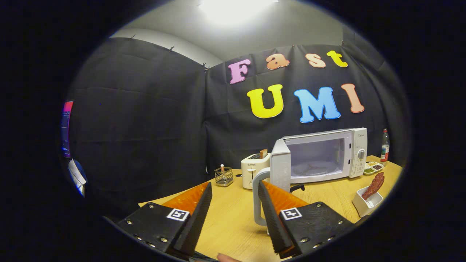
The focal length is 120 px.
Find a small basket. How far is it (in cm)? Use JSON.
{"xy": [224, 177], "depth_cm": 59.9}
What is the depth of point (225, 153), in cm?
106.5
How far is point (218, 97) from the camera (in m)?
1.132
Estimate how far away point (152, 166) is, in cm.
65.0
